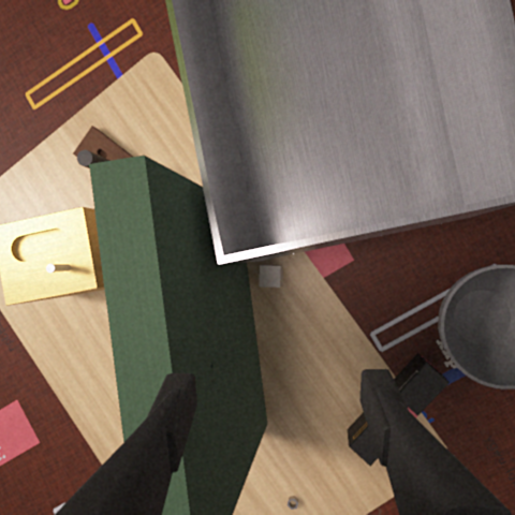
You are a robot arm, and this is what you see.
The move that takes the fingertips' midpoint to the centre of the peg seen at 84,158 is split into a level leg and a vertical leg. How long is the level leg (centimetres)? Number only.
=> 23.1
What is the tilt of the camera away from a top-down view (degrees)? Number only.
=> 11
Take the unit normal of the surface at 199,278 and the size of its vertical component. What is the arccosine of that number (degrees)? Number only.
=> 90
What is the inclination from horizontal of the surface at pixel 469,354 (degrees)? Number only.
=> 56
